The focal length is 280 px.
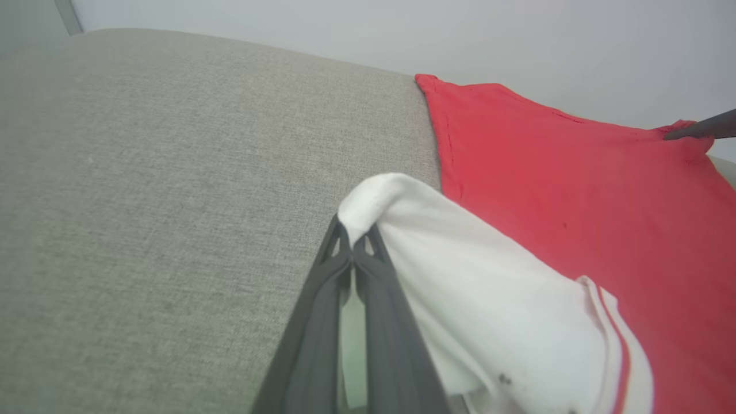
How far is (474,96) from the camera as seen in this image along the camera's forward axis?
29.9 cm

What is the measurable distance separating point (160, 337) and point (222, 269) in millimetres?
34

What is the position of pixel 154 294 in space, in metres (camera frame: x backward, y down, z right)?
(-0.116, 0.041, -0.089)

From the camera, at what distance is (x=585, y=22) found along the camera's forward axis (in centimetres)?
44.5

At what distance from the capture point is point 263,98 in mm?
235

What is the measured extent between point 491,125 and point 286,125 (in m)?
0.18

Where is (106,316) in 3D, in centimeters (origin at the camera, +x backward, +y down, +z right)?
(-10.7, 4.7, -10.3)

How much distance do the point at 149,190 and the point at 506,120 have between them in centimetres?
28.6

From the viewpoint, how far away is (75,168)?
15.2cm

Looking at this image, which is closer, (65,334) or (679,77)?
(65,334)

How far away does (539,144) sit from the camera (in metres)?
0.25

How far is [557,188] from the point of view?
21.5 centimetres

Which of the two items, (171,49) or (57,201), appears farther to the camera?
(171,49)

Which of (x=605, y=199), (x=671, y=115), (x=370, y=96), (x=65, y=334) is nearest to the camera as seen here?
(x=65, y=334)

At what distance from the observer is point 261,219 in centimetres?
15.0

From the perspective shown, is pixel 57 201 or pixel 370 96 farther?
pixel 370 96

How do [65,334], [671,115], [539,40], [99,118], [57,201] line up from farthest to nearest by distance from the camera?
[671,115] → [539,40] → [99,118] → [57,201] → [65,334]

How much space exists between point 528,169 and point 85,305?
27.6 centimetres

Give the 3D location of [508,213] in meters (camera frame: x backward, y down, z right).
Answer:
(-0.185, 0.011, 0.093)

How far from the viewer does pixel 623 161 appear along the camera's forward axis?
0.857ft

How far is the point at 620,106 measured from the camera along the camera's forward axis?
538 mm

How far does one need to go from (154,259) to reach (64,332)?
0.129ft

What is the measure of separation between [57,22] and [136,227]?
0.63 m
